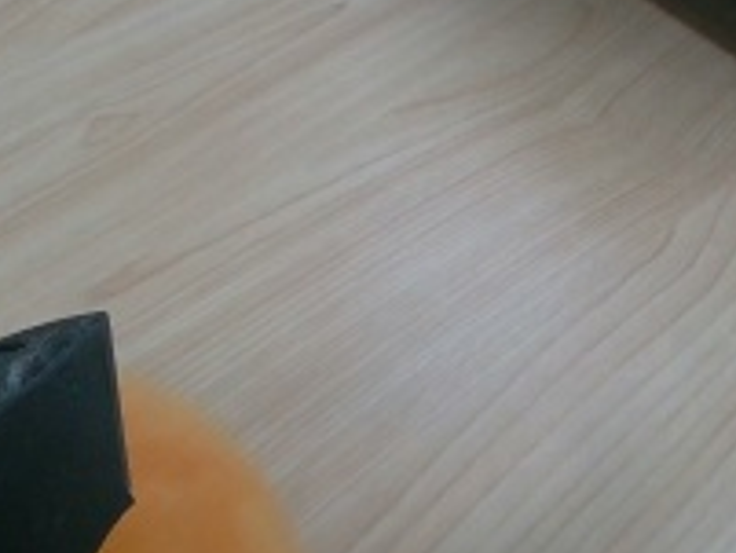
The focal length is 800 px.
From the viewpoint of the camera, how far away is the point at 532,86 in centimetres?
28.5

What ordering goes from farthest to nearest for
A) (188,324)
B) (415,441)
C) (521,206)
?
(521,206) → (188,324) → (415,441)

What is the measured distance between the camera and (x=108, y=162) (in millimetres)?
264

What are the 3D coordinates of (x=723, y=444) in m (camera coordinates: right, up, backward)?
(0.094, -0.045, -0.201)

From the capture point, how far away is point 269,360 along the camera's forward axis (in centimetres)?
22.0

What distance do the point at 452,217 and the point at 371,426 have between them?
0.075 metres

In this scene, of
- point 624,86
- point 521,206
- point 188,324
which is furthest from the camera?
point 624,86

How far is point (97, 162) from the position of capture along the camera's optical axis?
0.264m

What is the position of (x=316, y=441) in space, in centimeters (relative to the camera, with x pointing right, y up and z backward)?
(-1.3, -4.3, -20.5)

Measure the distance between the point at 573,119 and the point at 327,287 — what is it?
0.357 feet

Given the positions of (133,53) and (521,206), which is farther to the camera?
(133,53)

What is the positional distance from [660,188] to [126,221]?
169 mm

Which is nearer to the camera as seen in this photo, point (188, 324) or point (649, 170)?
point (188, 324)

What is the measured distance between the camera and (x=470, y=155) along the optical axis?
0.868 ft

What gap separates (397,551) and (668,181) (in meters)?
0.150

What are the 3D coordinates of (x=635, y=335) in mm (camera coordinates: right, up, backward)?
(77, -17, -222)

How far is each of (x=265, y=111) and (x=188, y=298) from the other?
0.079m

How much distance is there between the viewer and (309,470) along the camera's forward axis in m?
0.201

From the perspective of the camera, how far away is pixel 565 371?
215mm

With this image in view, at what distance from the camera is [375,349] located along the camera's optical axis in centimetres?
22.1

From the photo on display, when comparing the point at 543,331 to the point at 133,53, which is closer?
the point at 543,331

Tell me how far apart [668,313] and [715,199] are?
0.168ft

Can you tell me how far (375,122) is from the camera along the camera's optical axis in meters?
0.274
